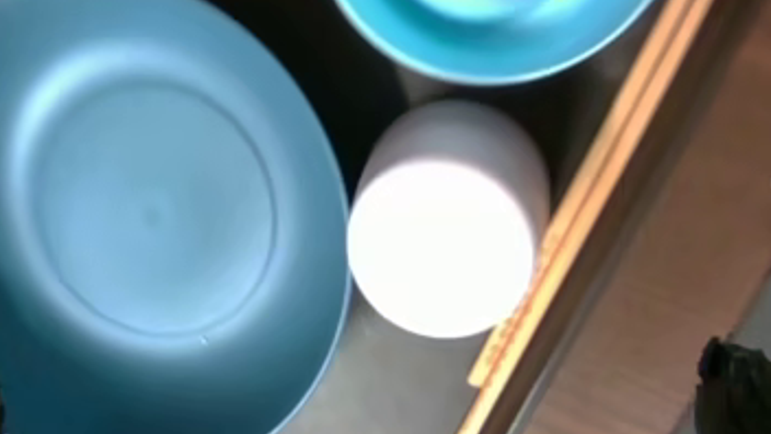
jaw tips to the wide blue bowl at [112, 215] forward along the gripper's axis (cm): 21
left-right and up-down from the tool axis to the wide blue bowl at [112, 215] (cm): 10 to the left, then 9 down
